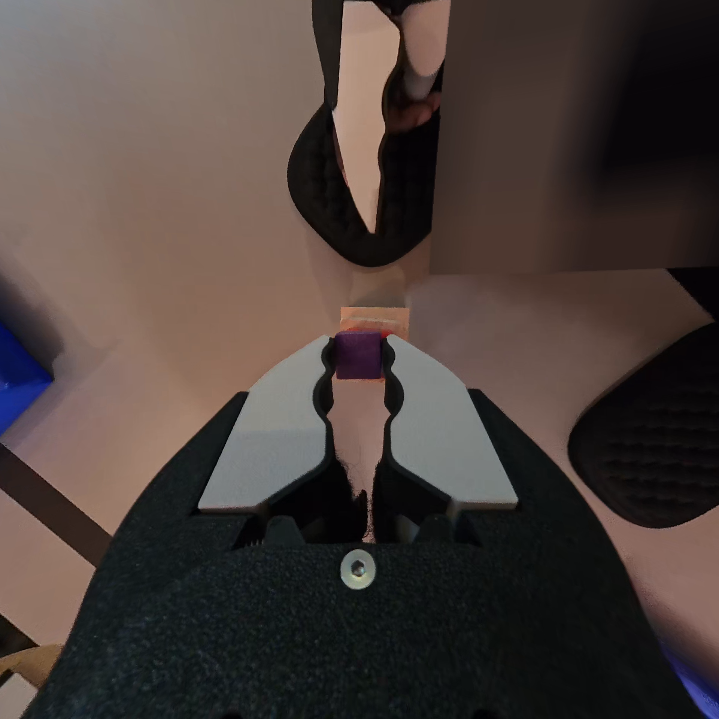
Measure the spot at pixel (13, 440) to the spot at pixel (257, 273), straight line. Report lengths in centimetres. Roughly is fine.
33 cm

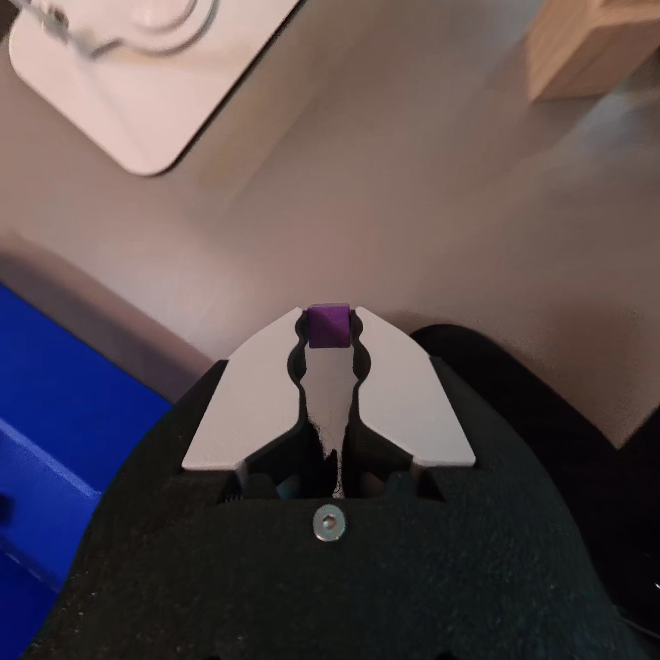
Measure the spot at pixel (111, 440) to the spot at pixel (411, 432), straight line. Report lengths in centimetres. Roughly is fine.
16 cm

